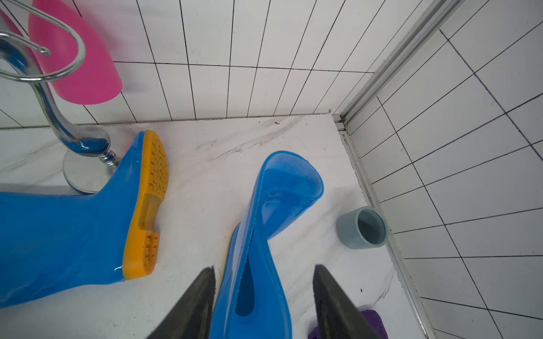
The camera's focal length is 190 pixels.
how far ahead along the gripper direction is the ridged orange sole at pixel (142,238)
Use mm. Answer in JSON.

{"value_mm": 154}

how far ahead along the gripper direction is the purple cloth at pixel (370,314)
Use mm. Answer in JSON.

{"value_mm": 153}

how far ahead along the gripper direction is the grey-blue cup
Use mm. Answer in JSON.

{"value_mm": 228}

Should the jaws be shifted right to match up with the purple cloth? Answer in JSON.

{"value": true}

